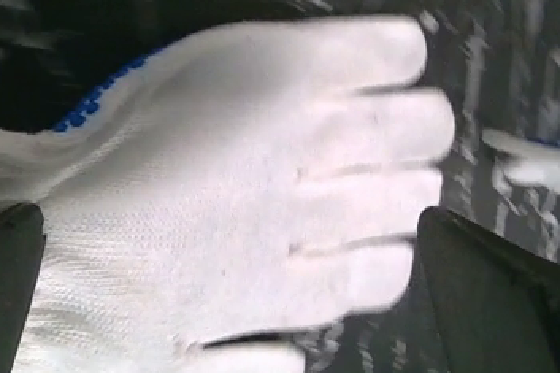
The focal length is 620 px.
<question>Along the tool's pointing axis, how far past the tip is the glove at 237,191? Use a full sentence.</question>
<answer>The forward distance from the fingertips along the tool axis to the glove at 237,191 is 1.0in.</answer>
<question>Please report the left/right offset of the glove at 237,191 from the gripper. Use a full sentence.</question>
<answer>The TCP must translate sideways to align with the glove at 237,191, by 0.1in right.</answer>
